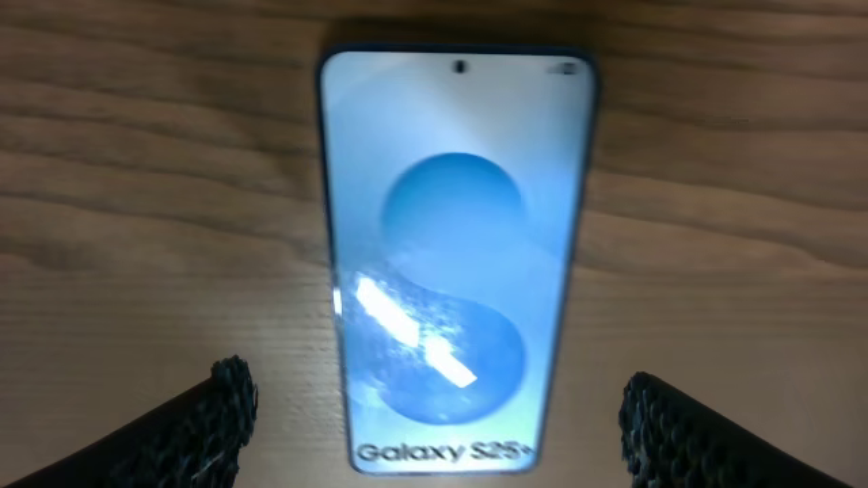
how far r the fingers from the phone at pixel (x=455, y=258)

The phone at pixel (x=455, y=258) lies roughly 51 mm from the fingertips.

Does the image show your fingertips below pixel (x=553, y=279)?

Yes.

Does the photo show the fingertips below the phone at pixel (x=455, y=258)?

Yes.

